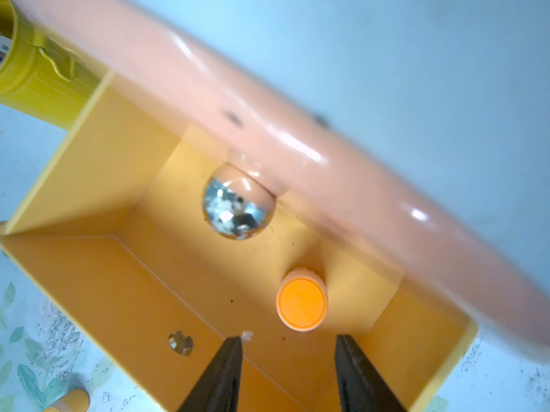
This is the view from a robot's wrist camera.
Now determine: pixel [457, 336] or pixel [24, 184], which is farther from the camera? Farther: pixel [24, 184]
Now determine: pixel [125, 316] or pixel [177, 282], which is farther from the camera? Farther: pixel [177, 282]
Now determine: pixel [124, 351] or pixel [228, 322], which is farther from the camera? Farther: pixel [228, 322]
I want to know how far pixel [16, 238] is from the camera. 13.0 centimeters or so.
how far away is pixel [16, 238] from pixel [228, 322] Straight line: 13.5 centimeters.
